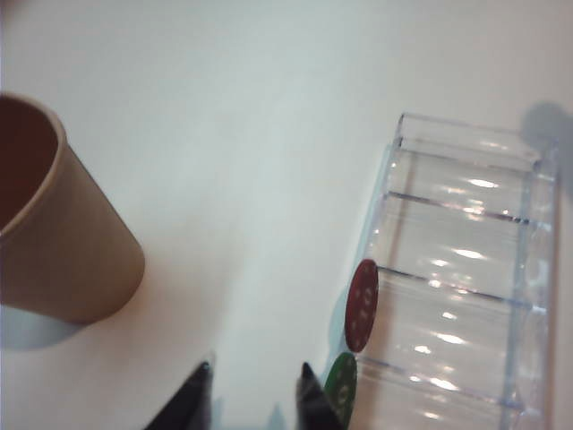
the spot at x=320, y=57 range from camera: 27.5 centimetres
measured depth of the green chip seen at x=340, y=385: 14.9 centimetres
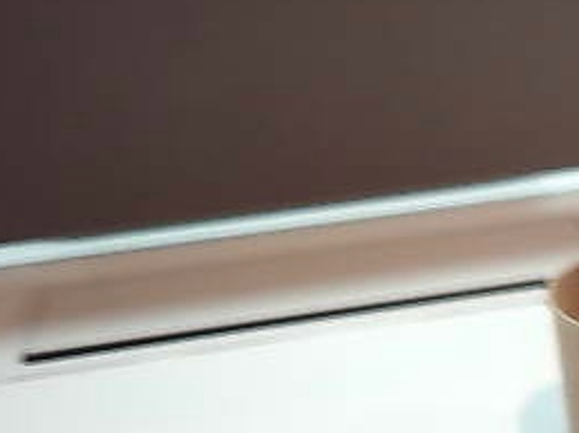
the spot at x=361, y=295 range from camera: 66.8 centimetres
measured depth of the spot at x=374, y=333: 62.2 centimetres
